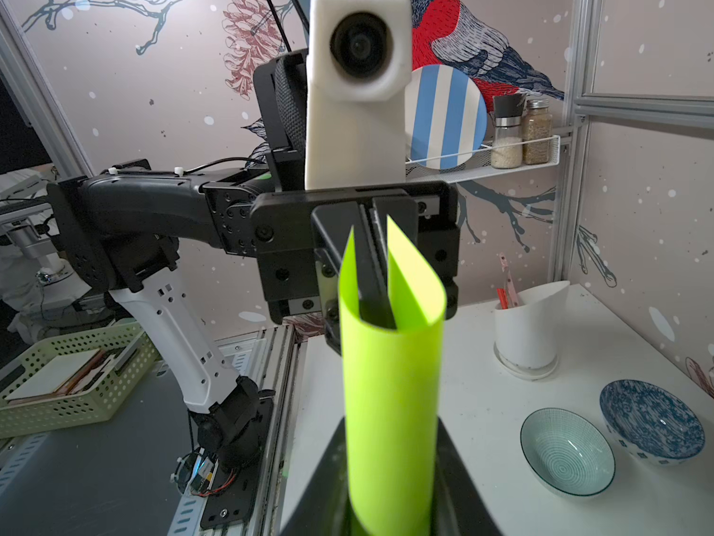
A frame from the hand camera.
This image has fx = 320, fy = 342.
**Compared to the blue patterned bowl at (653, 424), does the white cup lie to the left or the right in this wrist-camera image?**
Left.

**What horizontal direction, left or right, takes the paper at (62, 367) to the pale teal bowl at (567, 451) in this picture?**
Right.

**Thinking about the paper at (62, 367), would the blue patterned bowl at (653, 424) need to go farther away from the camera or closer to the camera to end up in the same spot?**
Farther.

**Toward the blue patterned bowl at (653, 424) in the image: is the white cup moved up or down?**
Down.

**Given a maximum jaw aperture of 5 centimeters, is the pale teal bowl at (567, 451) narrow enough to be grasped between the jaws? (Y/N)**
N.

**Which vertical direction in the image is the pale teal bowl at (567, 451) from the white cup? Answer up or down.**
Down.

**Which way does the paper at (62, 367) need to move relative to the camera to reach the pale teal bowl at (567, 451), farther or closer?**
Closer.

